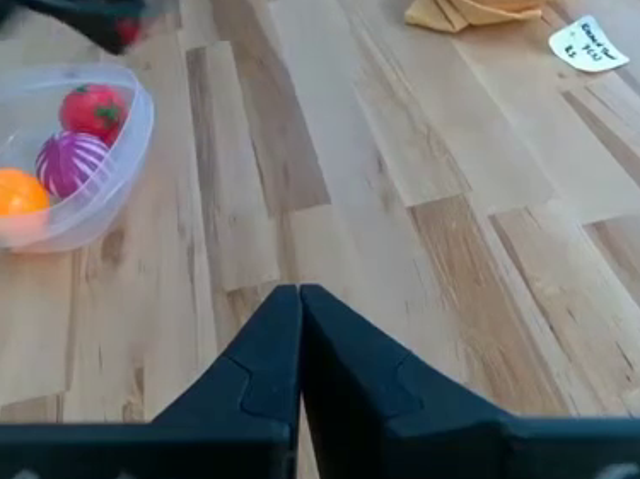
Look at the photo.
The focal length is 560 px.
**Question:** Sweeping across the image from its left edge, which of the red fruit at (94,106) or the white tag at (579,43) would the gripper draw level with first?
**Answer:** the red fruit

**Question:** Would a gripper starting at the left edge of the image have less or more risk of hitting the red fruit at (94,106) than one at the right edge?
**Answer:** more

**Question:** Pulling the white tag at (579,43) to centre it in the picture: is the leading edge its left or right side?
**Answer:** left

